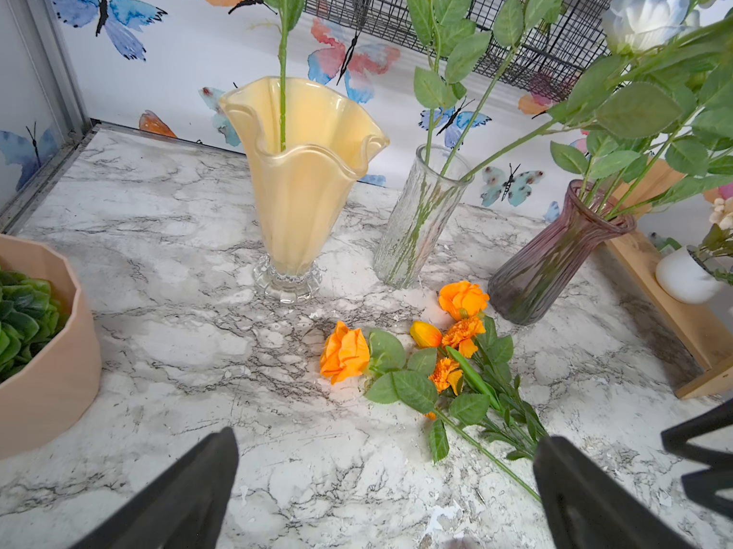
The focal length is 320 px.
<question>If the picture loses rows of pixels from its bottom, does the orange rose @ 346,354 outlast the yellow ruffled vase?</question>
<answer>no</answer>
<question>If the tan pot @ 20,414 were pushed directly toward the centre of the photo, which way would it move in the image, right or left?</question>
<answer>right</answer>
